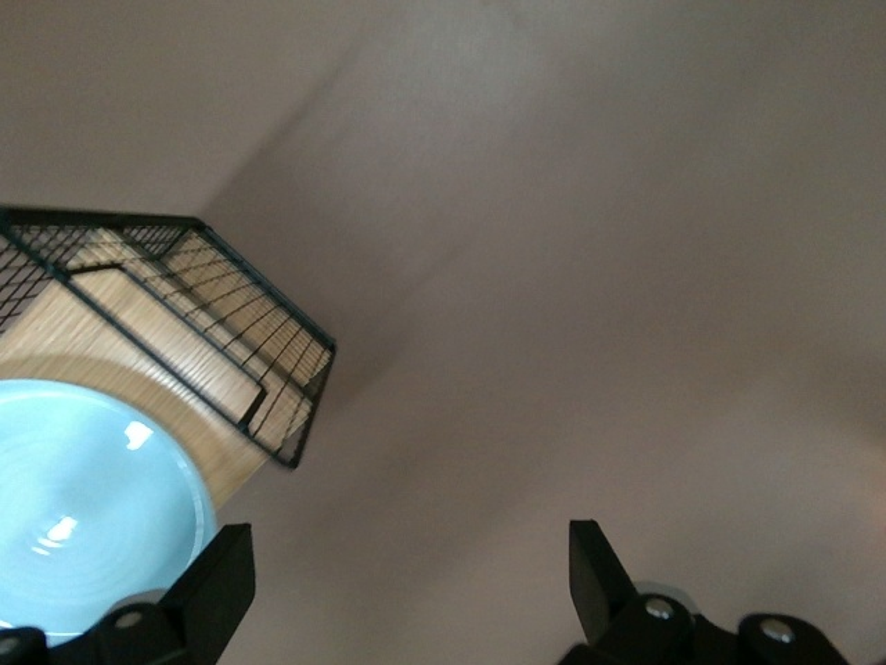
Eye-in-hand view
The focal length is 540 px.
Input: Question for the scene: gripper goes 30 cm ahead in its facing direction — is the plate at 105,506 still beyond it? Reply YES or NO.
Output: NO
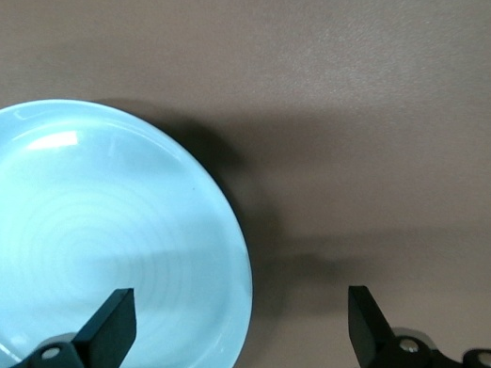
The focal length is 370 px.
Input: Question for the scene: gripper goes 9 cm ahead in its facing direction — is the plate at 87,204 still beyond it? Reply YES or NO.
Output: NO
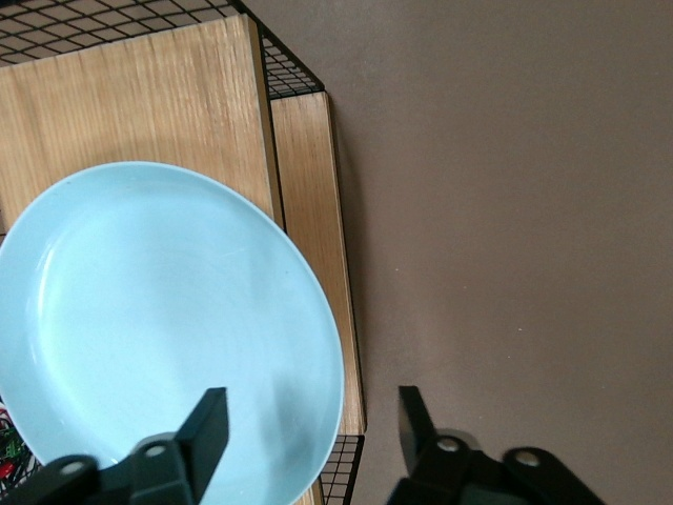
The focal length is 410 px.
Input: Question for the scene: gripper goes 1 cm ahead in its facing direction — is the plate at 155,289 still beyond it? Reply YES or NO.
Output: YES
